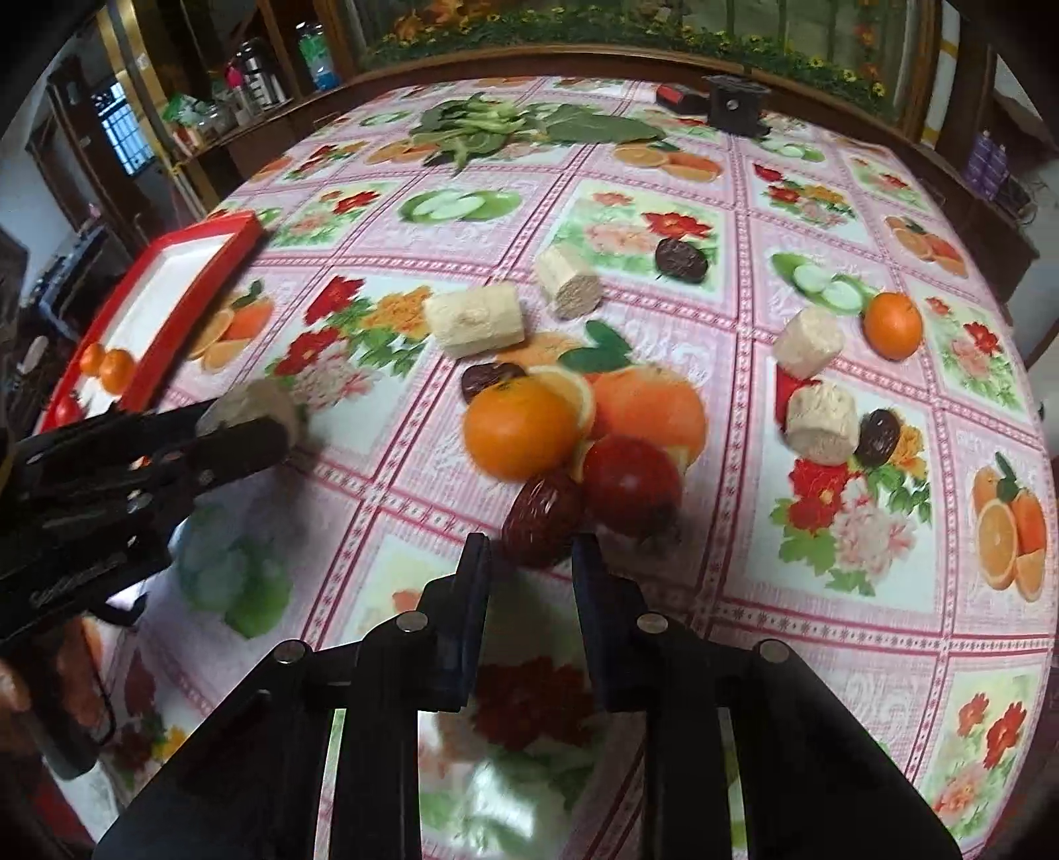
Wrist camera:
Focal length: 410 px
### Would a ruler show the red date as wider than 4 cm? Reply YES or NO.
NO.

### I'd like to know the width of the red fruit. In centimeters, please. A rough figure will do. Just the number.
3

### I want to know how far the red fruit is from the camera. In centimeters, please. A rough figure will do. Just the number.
11

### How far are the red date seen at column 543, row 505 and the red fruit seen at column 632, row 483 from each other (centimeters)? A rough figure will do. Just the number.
3

